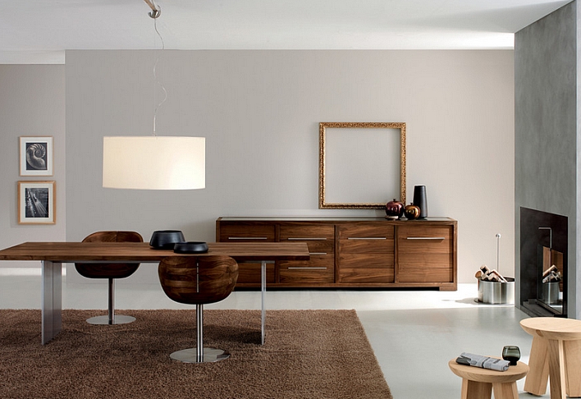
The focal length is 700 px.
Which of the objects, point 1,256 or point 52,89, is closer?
point 1,256

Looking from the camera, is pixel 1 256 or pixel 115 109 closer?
pixel 1 256

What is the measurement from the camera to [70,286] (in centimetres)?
721

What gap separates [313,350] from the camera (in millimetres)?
4631

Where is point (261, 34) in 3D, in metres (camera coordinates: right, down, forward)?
(-0.26, -1.50, 6.38)

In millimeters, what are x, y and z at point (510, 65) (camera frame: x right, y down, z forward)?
(2305, -1403, 7340)

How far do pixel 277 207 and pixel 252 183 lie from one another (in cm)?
37

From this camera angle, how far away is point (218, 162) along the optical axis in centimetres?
737

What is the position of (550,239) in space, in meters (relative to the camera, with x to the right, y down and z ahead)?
(2.08, 0.32, 5.60)

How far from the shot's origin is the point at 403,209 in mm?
7066

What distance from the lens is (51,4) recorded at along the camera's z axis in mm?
5266

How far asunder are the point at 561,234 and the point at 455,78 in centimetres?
259

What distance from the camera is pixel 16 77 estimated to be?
8570 mm

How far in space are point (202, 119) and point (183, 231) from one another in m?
1.19

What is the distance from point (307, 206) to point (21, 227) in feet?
12.2

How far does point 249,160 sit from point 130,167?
121 inches

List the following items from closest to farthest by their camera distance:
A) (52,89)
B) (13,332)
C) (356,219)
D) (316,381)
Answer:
(316,381) < (13,332) < (356,219) < (52,89)

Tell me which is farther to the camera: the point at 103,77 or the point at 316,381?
the point at 103,77

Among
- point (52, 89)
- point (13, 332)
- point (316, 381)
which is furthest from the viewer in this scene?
point (52, 89)

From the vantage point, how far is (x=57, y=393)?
3.75 meters

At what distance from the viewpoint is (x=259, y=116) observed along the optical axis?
735cm

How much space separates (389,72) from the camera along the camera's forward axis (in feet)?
24.0

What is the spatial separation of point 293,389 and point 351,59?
4.34 metres
